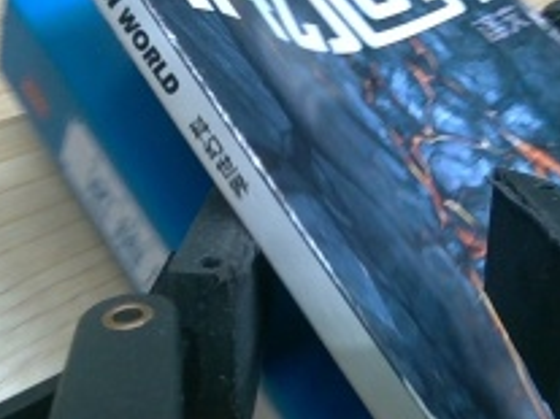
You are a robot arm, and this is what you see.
closer to camera: the point at <353, 279> or the bright blue magazine at <93, 136>? -> The point at <353, 279>.
Calculate the distance from the bright blue magazine at <93, 136> to the point at <491, 350>. No need to be exact. -> 10 cm.
distance camera the point at <131, 31>
No need to be exact. -> 10 cm.
